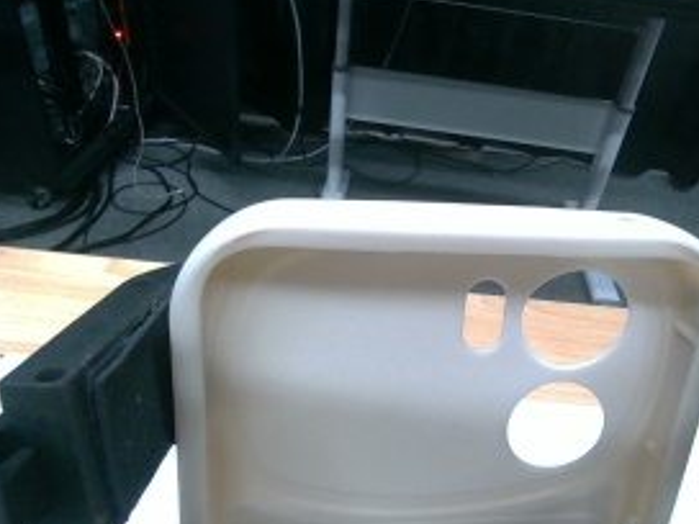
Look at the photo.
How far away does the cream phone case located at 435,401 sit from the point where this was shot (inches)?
3.2 in
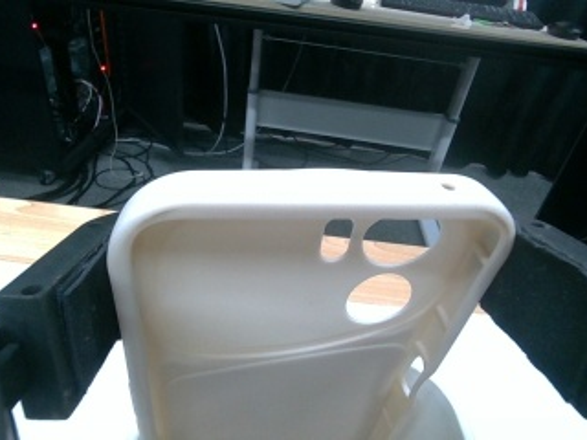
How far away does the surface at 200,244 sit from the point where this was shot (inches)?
3.0 in
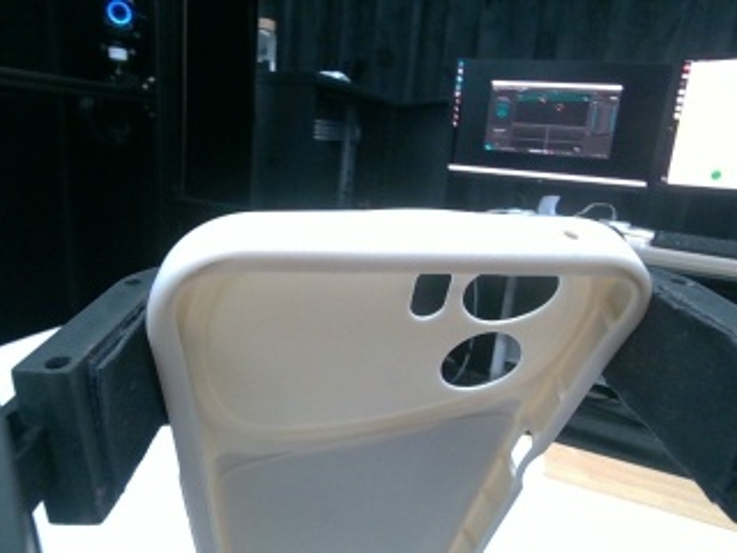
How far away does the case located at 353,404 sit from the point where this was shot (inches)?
3.5 in
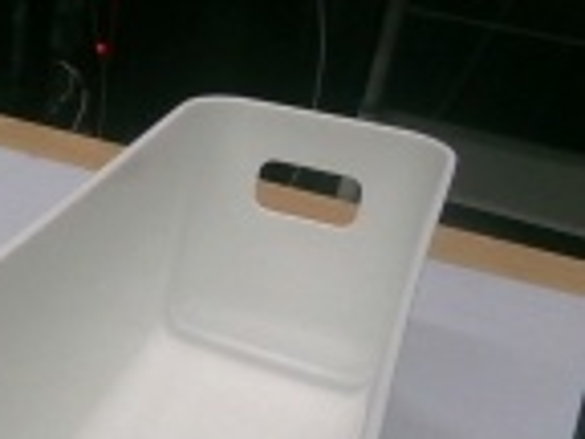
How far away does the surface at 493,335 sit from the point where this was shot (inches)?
16.7 in
